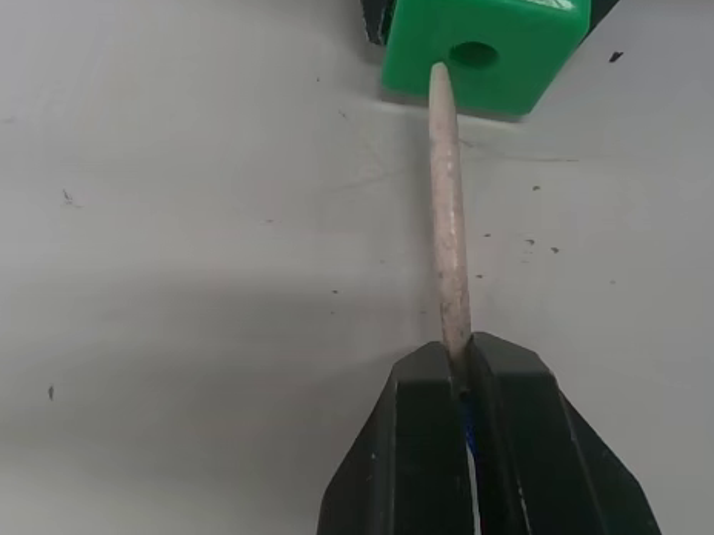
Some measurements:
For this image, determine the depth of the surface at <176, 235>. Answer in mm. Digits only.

108

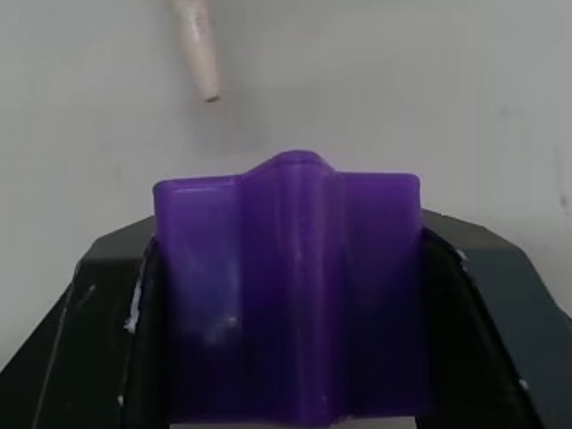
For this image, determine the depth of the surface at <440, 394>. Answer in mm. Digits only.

79

